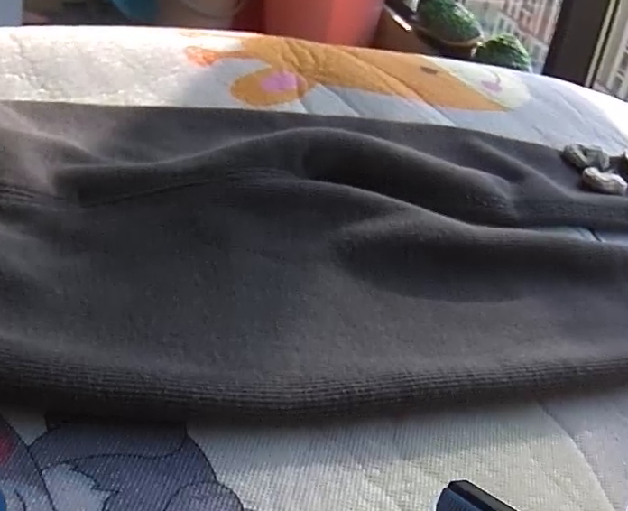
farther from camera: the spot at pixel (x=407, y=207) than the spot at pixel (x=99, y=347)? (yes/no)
yes
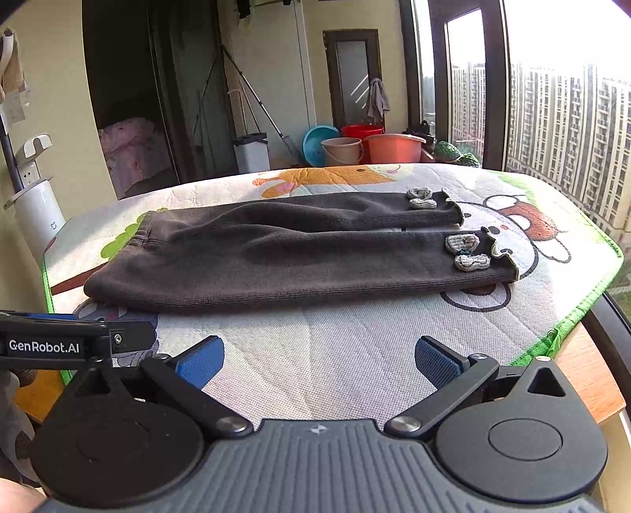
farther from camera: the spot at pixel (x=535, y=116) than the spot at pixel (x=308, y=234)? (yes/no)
yes
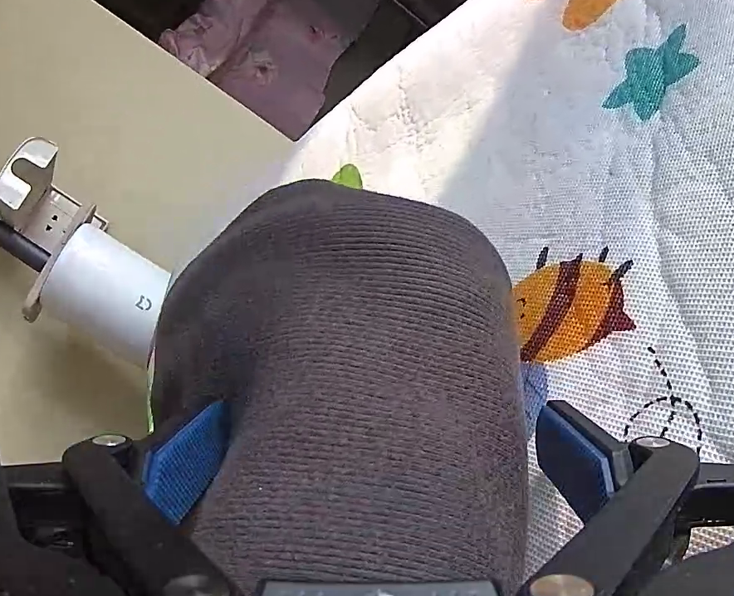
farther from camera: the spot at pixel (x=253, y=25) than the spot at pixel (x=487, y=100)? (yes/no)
yes
